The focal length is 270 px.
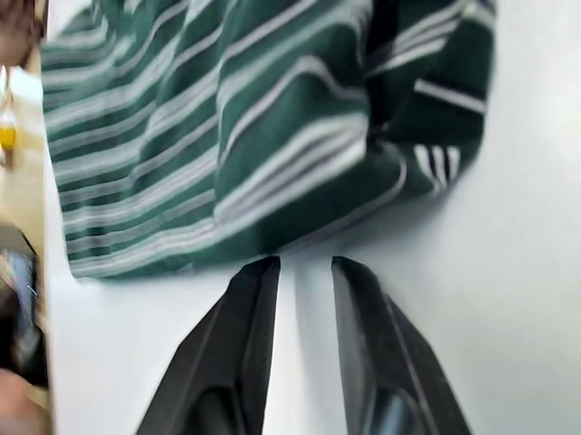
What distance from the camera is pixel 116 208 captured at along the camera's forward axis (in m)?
0.197

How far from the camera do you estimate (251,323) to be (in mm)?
64

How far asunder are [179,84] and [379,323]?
0.472 feet

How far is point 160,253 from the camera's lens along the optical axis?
152 mm

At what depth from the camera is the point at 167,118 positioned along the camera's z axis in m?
0.144

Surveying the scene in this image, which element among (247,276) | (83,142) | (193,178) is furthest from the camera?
(83,142)

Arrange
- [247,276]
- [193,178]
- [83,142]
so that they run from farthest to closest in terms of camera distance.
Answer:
[83,142], [193,178], [247,276]

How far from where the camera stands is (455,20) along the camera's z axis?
81 millimetres

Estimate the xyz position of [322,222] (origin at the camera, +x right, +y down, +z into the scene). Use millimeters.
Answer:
(8, -4, 83)

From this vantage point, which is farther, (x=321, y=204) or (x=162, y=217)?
(x=162, y=217)

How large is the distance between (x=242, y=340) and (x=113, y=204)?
0.190 meters

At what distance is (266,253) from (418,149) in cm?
5.7

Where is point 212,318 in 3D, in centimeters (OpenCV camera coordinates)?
(-2.0, 2.0, 6.5)

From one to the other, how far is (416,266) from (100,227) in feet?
0.730

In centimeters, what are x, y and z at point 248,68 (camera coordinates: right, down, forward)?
(-1.5, -5.3, 8.8)

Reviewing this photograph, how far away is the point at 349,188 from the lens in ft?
0.253

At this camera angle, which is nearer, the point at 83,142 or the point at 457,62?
the point at 457,62

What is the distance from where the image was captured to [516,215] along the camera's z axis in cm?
7.4

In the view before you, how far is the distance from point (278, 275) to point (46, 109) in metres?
0.276

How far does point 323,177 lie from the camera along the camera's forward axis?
0.249ft

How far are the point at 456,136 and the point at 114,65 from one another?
0.236 metres

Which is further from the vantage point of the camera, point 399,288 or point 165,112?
point 165,112

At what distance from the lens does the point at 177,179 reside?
145 mm
